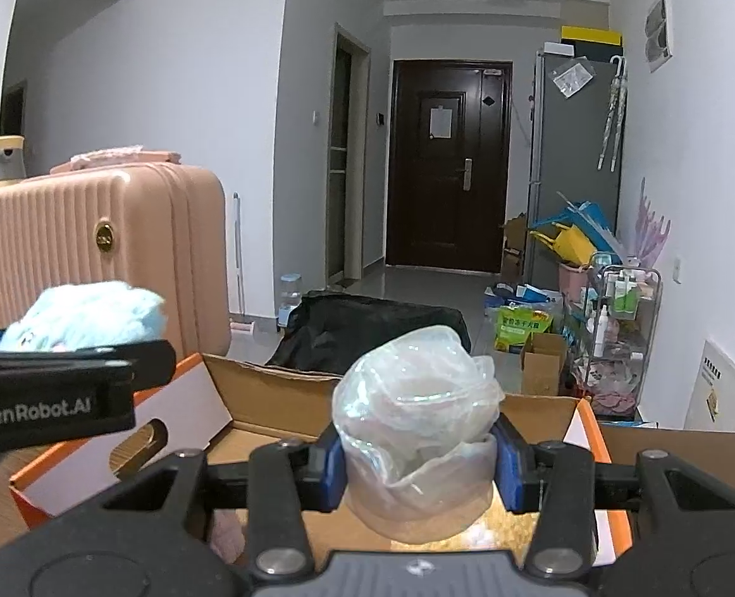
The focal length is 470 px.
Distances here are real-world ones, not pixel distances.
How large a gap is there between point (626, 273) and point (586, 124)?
1.288 meters

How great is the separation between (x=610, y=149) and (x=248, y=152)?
212.6cm

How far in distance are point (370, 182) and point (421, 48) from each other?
1482mm

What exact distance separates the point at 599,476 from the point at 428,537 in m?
0.049

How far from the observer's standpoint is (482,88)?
410.9cm

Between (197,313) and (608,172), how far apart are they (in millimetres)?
2676

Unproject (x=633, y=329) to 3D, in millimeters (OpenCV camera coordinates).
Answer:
(1057, 119, 1667)

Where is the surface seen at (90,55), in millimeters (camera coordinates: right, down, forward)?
(-2203, -1867, 2823)

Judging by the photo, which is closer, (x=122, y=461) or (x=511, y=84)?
(x=122, y=461)

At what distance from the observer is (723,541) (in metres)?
0.046

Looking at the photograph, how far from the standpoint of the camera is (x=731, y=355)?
92.2cm

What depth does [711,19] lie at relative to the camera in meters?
0.975

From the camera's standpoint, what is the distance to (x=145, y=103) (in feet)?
9.033

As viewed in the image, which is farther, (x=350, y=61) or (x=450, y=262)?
(x=450, y=262)

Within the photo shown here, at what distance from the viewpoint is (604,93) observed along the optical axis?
7.660ft

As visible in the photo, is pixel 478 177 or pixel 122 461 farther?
pixel 478 177

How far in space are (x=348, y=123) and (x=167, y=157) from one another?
365.4 centimetres

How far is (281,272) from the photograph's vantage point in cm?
288.2

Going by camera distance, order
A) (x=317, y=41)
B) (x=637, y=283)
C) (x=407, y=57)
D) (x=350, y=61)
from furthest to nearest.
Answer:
(x=407, y=57)
(x=350, y=61)
(x=317, y=41)
(x=637, y=283)

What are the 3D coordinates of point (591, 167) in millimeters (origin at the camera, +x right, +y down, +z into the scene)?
(1304, -793, 2491)

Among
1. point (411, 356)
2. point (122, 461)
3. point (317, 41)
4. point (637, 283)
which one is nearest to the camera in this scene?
point (411, 356)

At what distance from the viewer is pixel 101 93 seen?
2856 millimetres

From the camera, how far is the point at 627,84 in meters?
2.219
